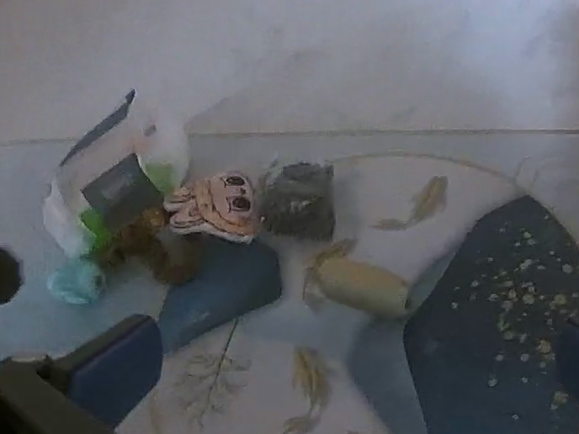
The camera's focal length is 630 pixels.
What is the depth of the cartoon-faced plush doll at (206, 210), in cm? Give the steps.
Physical span: about 5.3 cm
Opposite edges: (170, 214), (255, 206)
Apparent span = sqrt((255 - 170)^2 + (214 - 206)^2) = 85 px
Depth = focal length * physical span / apparent span = 630 * 5.3 / 85 = 39.3 cm
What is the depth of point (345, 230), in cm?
37.1
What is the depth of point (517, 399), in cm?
28.0
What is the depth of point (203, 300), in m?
0.353
